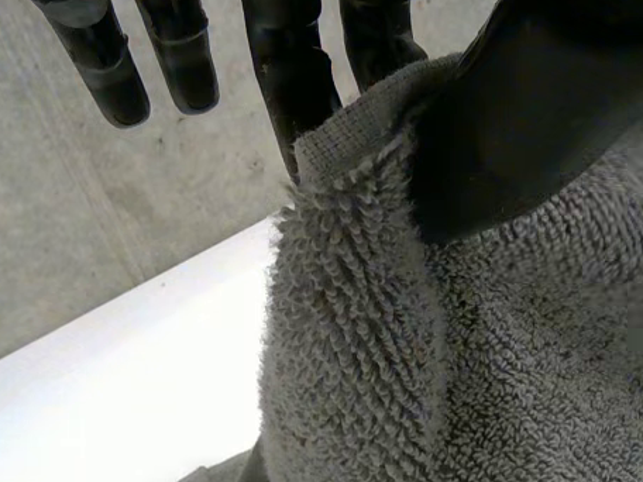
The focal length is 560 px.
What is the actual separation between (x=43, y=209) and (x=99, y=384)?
9.76 inches

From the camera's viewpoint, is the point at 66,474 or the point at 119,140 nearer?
the point at 66,474

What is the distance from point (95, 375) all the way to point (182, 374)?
0.095m

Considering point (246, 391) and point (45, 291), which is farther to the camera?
point (45, 291)

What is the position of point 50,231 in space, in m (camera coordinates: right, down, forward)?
(-0.312, -0.010, 0.659)

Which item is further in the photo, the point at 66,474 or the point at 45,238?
the point at 45,238

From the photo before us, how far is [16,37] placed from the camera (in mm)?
629

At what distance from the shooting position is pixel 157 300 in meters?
0.650

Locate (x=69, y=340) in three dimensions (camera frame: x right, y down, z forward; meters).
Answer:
(-0.274, 0.109, 0.617)

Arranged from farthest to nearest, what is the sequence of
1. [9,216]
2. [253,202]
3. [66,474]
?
[253,202]
[9,216]
[66,474]

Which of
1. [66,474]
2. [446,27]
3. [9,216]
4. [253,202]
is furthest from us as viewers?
[446,27]

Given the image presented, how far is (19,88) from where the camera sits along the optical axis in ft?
2.076

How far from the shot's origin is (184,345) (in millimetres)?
541

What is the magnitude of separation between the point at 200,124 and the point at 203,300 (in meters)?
0.259

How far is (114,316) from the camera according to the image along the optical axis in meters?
0.641

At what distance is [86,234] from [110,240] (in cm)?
2.8

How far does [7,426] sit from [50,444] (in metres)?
0.071

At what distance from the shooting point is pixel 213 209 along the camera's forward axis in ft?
2.532

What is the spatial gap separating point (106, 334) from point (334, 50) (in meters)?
0.533

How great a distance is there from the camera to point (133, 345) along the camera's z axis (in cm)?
56.4

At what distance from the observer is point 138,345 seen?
1.840ft

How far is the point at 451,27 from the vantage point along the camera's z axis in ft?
3.249

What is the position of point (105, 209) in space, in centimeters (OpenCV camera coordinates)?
(-26.2, -3.8, 69.3)
